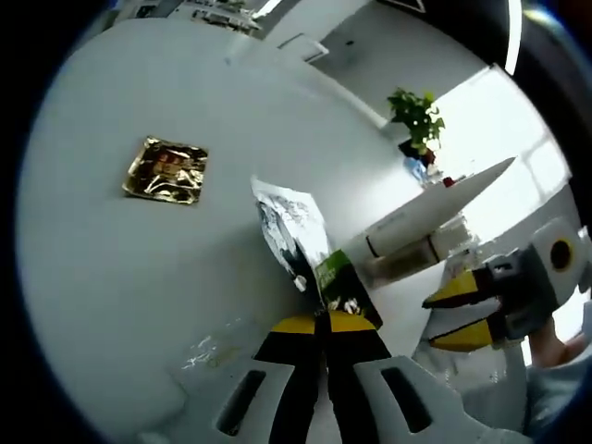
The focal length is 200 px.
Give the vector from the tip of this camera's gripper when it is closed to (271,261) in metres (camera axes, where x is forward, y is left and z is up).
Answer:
(0.016, 0.030, 0.026)

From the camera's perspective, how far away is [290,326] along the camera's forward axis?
0.086 meters

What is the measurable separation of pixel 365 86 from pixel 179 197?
269.4cm

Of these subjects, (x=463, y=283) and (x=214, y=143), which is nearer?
(x=463, y=283)

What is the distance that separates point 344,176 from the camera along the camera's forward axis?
0.292 metres

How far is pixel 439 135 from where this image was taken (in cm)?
79.8

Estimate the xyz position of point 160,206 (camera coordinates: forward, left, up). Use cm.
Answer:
(10.1, 10.4, 1.4)

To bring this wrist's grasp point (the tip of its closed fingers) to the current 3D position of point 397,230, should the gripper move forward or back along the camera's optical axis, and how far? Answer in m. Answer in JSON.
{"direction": "forward", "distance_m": 0.034}

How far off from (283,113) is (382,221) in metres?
0.233

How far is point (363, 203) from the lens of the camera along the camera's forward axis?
0.287m

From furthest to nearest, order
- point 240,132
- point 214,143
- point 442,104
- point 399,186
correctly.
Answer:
point 442,104 > point 399,186 > point 240,132 > point 214,143

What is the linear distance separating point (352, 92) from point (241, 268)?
2.750 m

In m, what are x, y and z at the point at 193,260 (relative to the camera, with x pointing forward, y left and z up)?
(0.104, 0.075, -0.020)

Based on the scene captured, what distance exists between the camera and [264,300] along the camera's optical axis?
12.2 cm

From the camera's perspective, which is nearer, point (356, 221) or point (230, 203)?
point (230, 203)

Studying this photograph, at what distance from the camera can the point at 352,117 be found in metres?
0.595

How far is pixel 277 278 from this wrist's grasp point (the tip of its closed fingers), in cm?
3.1

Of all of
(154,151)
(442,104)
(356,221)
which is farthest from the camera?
(442,104)

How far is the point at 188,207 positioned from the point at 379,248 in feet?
0.528

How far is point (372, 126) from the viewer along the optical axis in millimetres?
769

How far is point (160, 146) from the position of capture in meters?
0.115

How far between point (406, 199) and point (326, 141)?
297mm

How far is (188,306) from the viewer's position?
88 mm

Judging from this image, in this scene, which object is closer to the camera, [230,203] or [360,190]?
[230,203]

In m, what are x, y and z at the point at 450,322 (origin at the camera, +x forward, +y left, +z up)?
(0.254, -0.237, -0.166)

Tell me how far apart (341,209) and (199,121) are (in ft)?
0.639

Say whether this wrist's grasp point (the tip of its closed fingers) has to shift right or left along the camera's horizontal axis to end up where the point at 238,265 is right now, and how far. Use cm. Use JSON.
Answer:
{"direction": "left", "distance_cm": 4.9}
